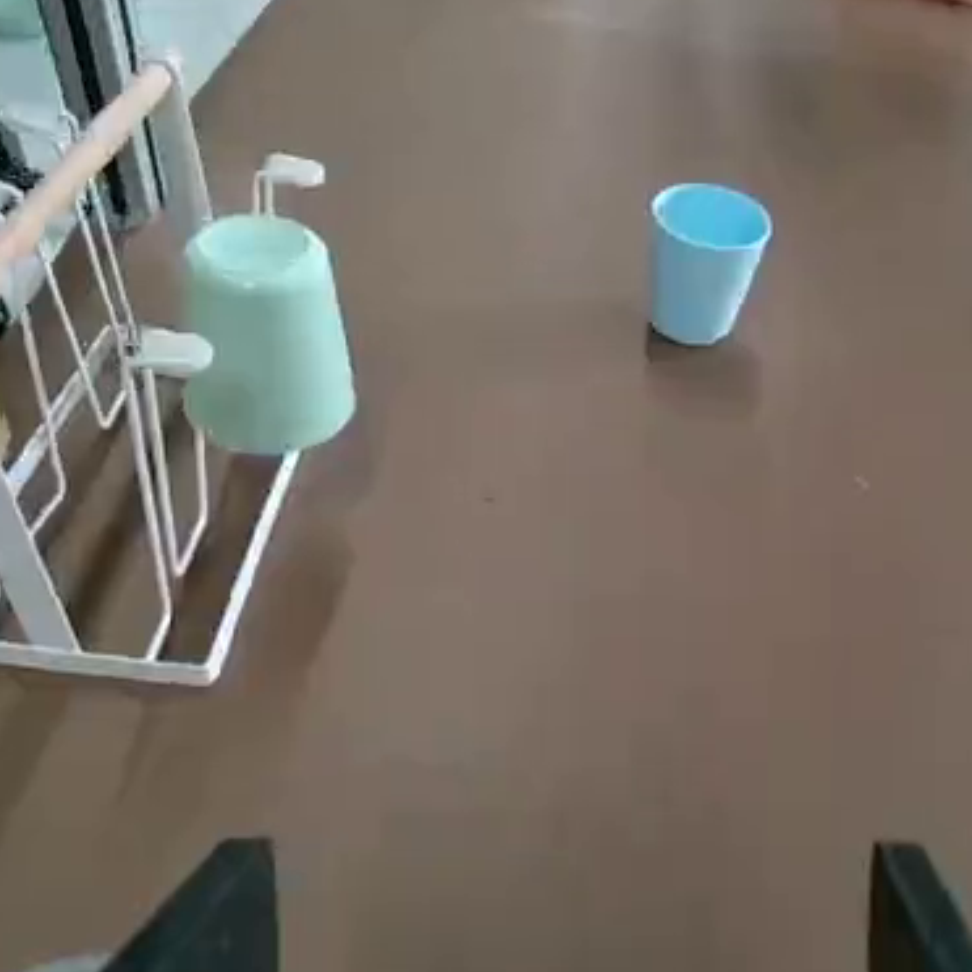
The gripper's remaining advance to be level with the mint cup is 10.6 in.
To line up with the mint cup, the gripper must shift left.
In the eye-in-hand camera, the up/down gap between the gripper's aim and the mint cup is 3.8 in up.
